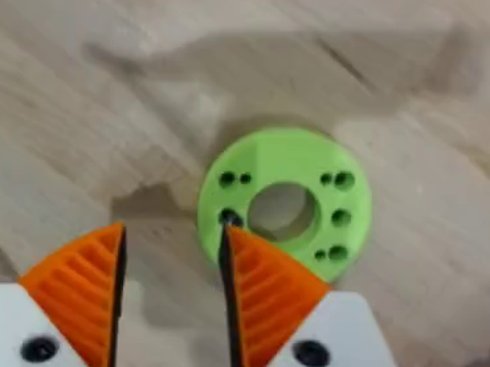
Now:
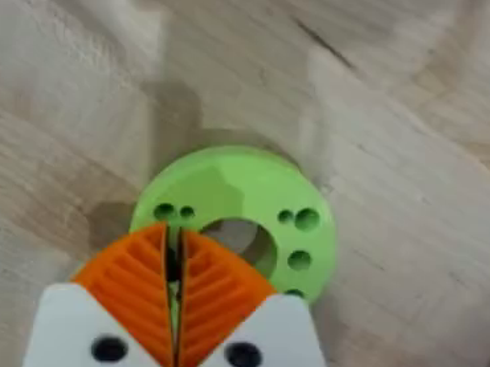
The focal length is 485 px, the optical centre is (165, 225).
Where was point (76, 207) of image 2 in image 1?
[138, 183]
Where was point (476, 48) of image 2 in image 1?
[461, 68]
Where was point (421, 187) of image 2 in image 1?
[422, 180]
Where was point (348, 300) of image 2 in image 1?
[362, 279]
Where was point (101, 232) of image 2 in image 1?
[157, 205]
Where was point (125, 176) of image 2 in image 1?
[179, 159]
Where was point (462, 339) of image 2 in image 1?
[466, 324]
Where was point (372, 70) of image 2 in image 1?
[379, 83]
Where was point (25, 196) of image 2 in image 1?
[100, 172]
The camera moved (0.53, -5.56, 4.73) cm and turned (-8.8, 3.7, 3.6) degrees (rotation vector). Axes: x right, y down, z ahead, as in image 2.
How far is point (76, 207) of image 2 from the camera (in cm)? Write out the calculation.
In image 1: (138, 183)
Lens distortion: small
With the camera's turn undone = (138, 183) rotated by (8.8, -3.7, -3.6) degrees = (100, 109)
Shift in y = 109 - 207 = -98 px
Pixels from centre = 109 - 225 = -116 px
Depth = (focal length · move down - pixels from centre · move ahead) / shift = (485 · (-5.56) - (-116) · 4.73) / (-98) = (-2696.6 - (-548.68)) / (-98) = -2147.92 / (-98) = 21.9 cm
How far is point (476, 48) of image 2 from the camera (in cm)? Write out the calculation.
In image 1: (461, 68)
Lens distortion: small
With the camera's turn undone = (461, 68) rotated by (8.8, -3.7, -3.6) degrees = (424, -30)
Shift in y = -30 - 48 = -78 px
Pixels from centre = -30 - 225 = -255 px
Depth = (focal length · move down - pixels from centre · move ahead) / shift = (485 · (-5.56) - (-255) · 4.73) / (-78) = (-2696.6 - (-1206.15)) / (-78) = -1490.45 / (-78) = 19.1 cm
